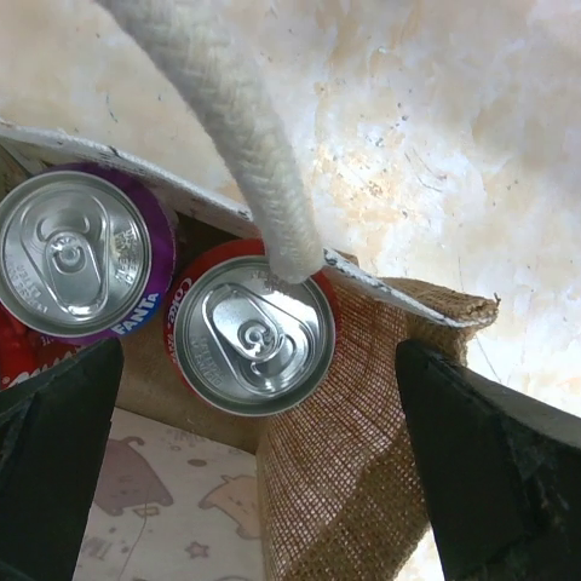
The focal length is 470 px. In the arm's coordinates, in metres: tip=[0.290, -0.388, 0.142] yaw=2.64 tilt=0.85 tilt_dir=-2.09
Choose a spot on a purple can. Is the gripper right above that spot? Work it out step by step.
Purple can: at (79, 242)
Going straight down, the gripper lands at: (259, 348)
Offset right in the picture ≈ -0.058 m
Offset up in the picture ≈ 0.035 m
Picture right, in the arm's axes = (cos(yaw), sin(yaw)) = (cos(2.64), sin(2.64)) = (-0.877, 0.481)
Picture up, in the arm's axes = (-sin(yaw), cos(yaw)) = (-0.481, -0.877)
Move = offset right × picture right + offset up × picture up = -0.058 × (-0.877, 0.481) + 0.035 × (-0.481, -0.877) = (0.034, -0.059) m
Goal = tip + move = (0.290, -0.388) + (0.034, -0.059) = (0.324, -0.447) m
Length of the move = √(0.034² + (-0.059)²) = 0.068 m
Lined up (within 0.02 m)? 0.068 ≥ 0.02, so no
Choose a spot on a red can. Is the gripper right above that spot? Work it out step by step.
Red can: at (248, 335)
Going straight down, the gripper lands at: (259, 348)
Offset right in the picture ≈ -0.004 m
Offset up in the picture ≈ 0.005 m
Picture right, in the arm's axes = (cos(yaw), sin(yaw)) = (cos(2.64), sin(2.64)) = (-0.877, 0.481)
Picture up, in the arm's axes = (-sin(yaw), cos(yaw)) = (-0.481, -0.877)
Move = offset right × picture right + offset up × picture up = -0.004 × (-0.877, 0.481) + 0.005 × (-0.481, -0.877) = (0.001, -0.006) m
Goal = tip + move = (0.290, -0.388) + (0.001, -0.006) = (0.291, -0.394) m
Length of the move = √(0.001² + (-0.006)²) = 0.006 m
Lined up (within 0.02 m)? 0.006 < 0.02, so yes
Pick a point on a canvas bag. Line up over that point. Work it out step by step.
Canvas bag: at (340, 493)
Going straight down, the gripper lands at: (259, 348)
Offset right in the picture ≈ 0.026 m
Offset up in the picture ≈ -0.046 m
Picture right, in the arm's axes = (cos(yaw), sin(yaw)) = (cos(2.64), sin(2.64)) = (-0.877, 0.481)
Picture up, in the arm's axes = (-sin(yaw), cos(yaw)) = (-0.481, -0.877)
Move = offset right × picture right + offset up × picture up = 0.026 × (-0.877, 0.481) + (-0.046) × (-0.481, -0.877) = (-0.001, 0.053) m
Goal = tip + move = (0.290, -0.388) + (-0.001, 0.053) = (0.289, -0.335) m
Length of the move = √((-0.001)² + 0.053²) = 0.053 m
Lined up already (within 0.02 m)? 0.053 ≥ 0.02, so no
